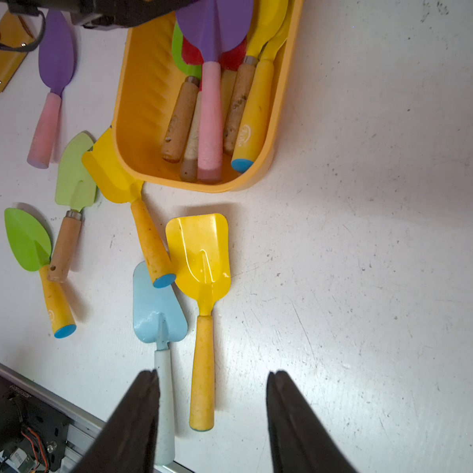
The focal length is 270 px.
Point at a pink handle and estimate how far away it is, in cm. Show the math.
Location: (45, 135)
Edge pixels: (36, 167), (57, 95)
Size in pixels = sqrt((57 - 36)**2 + (167 - 95)**2) = 75 px
True size ~ 10.4 cm
Depth = focal length * true size / size in pixels = 270 * 10.4 / 75 = 37.4 cm
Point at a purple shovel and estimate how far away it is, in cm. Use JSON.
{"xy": [55, 48], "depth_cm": 38.2}
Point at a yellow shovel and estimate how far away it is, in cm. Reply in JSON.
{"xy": [118, 186], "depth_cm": 34.0}
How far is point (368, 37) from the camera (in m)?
0.245
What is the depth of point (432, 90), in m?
0.226
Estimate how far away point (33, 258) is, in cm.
39.0
